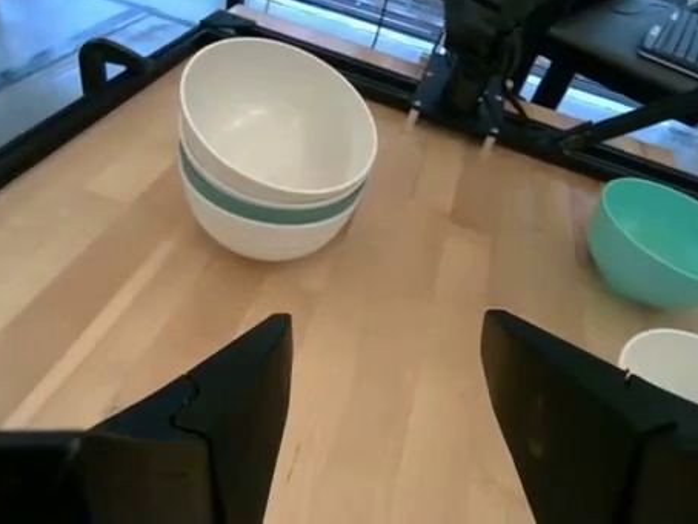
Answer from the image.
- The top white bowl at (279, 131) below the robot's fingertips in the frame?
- No
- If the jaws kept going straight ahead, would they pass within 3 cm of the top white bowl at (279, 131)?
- No
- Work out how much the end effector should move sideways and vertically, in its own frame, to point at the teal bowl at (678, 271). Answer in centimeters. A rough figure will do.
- Right by 28 cm, down by 10 cm
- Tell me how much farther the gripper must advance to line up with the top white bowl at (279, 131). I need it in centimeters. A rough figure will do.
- 33 cm
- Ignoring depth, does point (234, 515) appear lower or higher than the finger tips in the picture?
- Lower
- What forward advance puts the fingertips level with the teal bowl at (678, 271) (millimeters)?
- 294 mm
